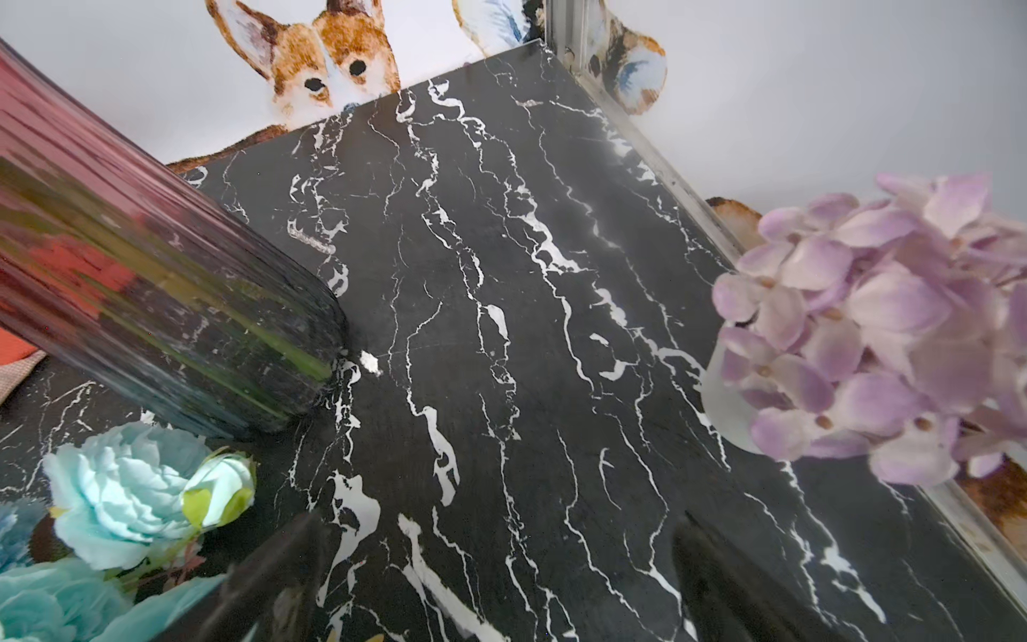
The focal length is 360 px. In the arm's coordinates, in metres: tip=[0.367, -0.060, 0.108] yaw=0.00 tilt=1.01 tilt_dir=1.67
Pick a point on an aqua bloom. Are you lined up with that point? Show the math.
Aqua bloom: pixel (119, 480)
Where the gripper would land, going straight down: (529, 542)
Gap right in the image ≈ -0.172 m
Gap up in the image ≈ 0.018 m
Image right, in the arm's axes = (cos(yaw), sin(yaw)) = (cos(0.00), sin(0.00)) = (1.000, 0.000)
Image up, in the arm's axes = (-sin(yaw), cos(yaw)) = (0.000, 1.000)
Move = gap right · image right + gap up · image up = -0.172 · (1.000, 0.000) + 0.018 · (0.000, 1.000) = (-0.172, 0.018) m
New position = tip + move = (0.367, -0.060) + (-0.172, 0.018) = (0.195, -0.042) m
Distance to move = √((-0.172)² + 0.018²) = 0.173 m
Lined up (within 0.02 m)? 0.173 ≥ 0.02, so no
